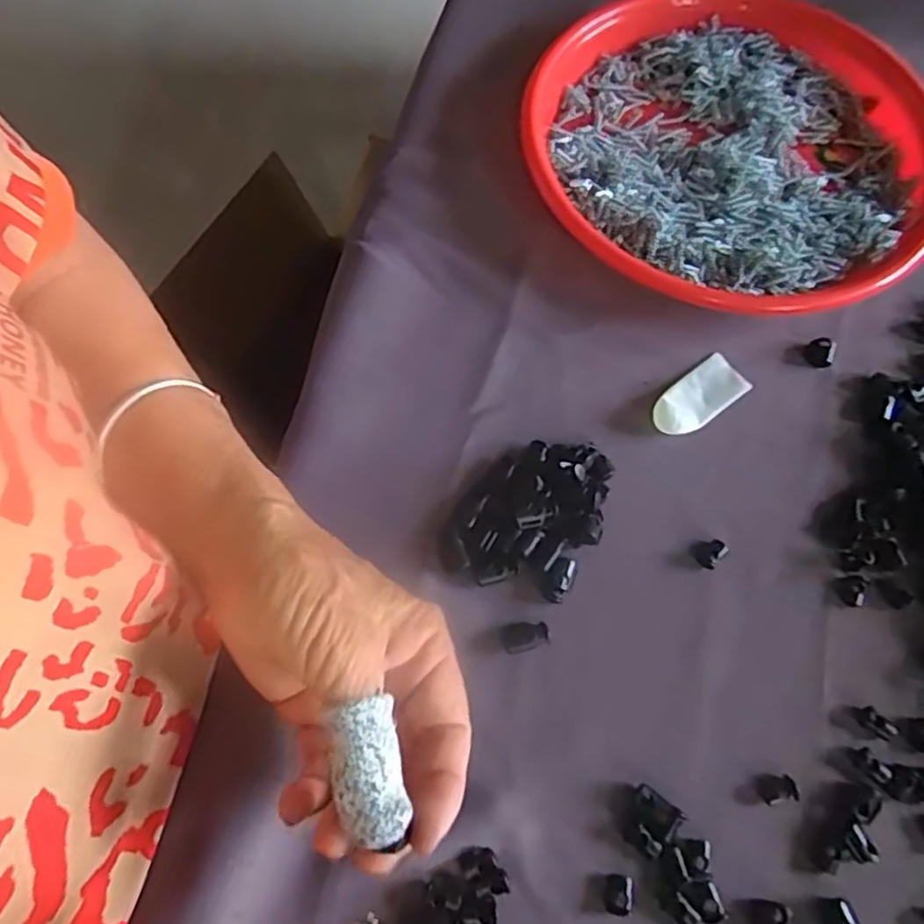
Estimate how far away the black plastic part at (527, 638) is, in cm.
31.3
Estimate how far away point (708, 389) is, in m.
0.353
